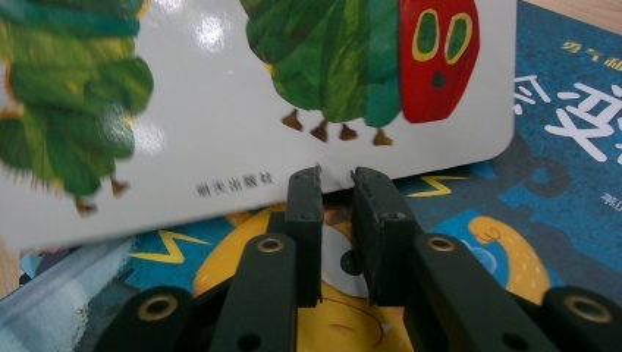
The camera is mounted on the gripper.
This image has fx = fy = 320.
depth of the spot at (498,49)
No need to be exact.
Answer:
~109 millimeters
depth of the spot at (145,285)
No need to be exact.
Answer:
~108 millimeters
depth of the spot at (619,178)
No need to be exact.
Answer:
~111 millimeters
